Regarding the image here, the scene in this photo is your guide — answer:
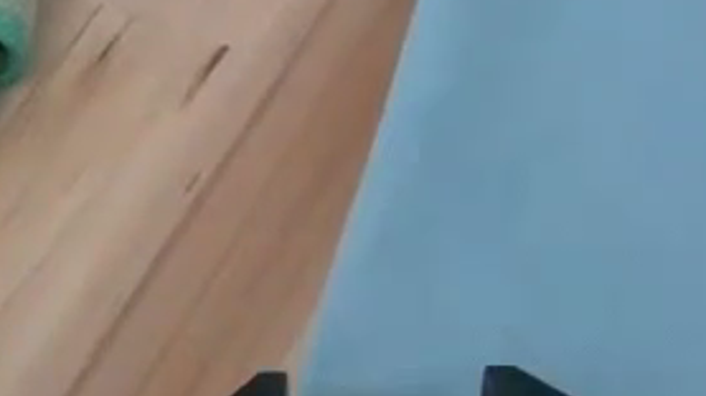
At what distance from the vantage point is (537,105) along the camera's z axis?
0.153 meters

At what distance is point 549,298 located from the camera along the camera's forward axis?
0.134 meters

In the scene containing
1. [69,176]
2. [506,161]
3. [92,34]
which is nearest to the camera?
[506,161]

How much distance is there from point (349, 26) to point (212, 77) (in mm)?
31

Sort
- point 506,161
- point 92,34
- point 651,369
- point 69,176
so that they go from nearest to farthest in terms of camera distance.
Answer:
point 651,369
point 506,161
point 69,176
point 92,34

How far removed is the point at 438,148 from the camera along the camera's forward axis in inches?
6.00

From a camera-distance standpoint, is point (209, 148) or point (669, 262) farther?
point (209, 148)

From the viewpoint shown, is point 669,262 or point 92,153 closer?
point 669,262

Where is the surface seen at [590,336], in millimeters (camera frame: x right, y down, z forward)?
(37, 22, 130)

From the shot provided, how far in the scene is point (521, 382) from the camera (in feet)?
0.327

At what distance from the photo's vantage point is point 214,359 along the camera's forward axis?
0.468 ft

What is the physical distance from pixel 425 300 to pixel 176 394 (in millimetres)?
46

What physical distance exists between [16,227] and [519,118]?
10.2 centimetres

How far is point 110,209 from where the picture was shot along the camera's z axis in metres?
0.163

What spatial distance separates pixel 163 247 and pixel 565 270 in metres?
0.074

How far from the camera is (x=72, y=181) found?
16.9cm

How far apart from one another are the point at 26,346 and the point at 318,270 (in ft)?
0.188

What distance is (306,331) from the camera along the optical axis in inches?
5.60

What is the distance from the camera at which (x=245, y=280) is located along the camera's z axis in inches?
5.90

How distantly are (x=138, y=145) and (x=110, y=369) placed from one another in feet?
0.161

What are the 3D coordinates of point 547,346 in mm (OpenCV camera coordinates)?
(30, 24, 130)

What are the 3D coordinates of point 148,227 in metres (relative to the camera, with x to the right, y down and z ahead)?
(-0.040, 0.006, 0.159)
